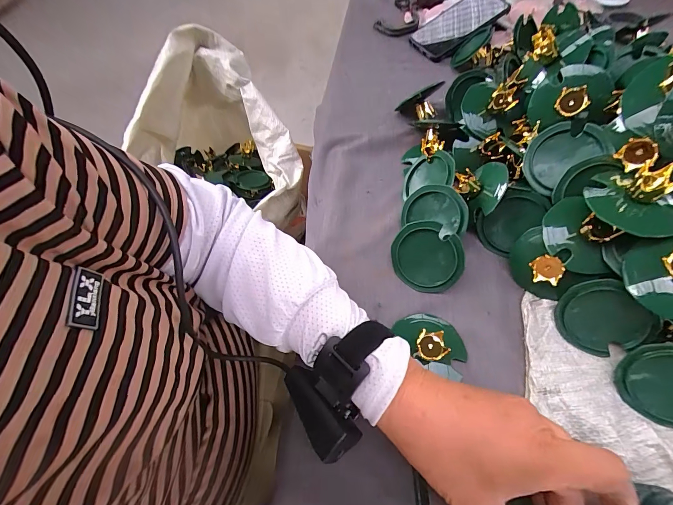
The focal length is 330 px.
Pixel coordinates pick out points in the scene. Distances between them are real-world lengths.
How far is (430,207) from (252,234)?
207 mm

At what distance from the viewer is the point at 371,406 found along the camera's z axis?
0.680ft

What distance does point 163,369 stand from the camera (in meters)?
0.219

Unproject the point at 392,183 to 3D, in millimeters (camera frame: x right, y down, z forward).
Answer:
(75, -92, 435)

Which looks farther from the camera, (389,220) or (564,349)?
(389,220)

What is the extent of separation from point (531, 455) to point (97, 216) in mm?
279

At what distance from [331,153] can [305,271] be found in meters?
0.275

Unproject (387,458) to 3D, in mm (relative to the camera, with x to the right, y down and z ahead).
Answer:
(44, 177, 279)

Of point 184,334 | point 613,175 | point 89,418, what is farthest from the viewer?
point 613,175

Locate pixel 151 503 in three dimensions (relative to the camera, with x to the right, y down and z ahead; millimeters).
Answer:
(-128, 173, 224)

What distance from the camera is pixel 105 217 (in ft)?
0.644

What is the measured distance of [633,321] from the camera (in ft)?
0.954

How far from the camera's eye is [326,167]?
0.475 m

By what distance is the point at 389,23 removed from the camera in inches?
24.35

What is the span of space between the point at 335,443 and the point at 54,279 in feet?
0.650

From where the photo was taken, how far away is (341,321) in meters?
0.233

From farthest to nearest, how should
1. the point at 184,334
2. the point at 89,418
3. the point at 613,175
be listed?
the point at 613,175
the point at 184,334
the point at 89,418

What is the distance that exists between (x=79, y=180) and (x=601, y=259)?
0.411 meters

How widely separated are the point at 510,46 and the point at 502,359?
524 millimetres

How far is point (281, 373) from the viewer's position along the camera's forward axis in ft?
1.413

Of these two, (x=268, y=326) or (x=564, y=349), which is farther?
(x=564, y=349)

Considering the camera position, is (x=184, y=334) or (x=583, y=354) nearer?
(x=184, y=334)

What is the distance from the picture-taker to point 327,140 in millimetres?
490
